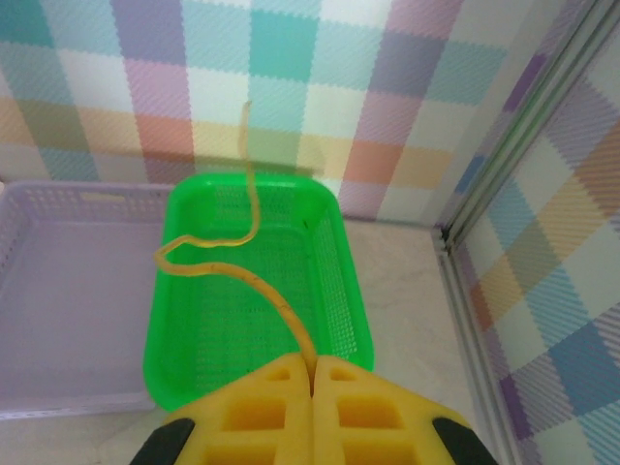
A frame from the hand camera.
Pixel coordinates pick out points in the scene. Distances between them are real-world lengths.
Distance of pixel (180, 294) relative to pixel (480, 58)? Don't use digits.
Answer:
fifty-three centimetres
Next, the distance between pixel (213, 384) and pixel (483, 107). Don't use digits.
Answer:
fifty-six centimetres
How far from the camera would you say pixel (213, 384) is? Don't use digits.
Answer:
fifty centimetres
